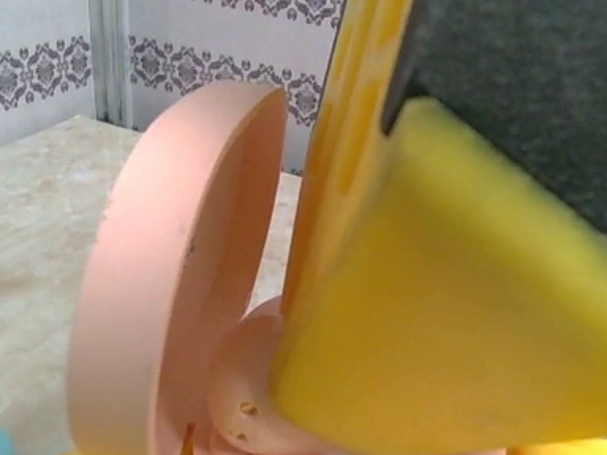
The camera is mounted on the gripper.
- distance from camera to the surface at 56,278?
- 0.550 m.
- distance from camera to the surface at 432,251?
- 0.040 m.
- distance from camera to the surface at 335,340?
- 0.052 m.
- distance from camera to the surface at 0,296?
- 0.522 m.
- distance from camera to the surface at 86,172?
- 0.732 m.
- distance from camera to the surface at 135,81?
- 0.916 m.
